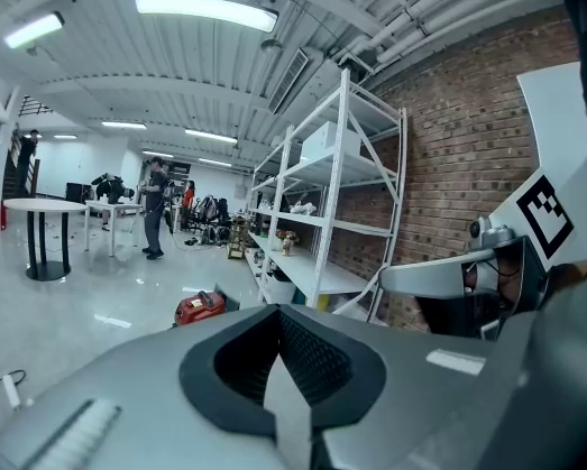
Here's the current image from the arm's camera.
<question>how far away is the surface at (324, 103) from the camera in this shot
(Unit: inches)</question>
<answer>40.3</answer>
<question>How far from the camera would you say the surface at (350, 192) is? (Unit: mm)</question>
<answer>1715</answer>
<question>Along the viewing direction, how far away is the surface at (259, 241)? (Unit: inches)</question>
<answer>90.9</answer>
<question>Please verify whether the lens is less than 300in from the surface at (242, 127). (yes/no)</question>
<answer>Yes</answer>
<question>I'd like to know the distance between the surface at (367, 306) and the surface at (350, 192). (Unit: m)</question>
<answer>1.124</answer>
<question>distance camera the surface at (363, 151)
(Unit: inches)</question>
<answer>61.4</answer>
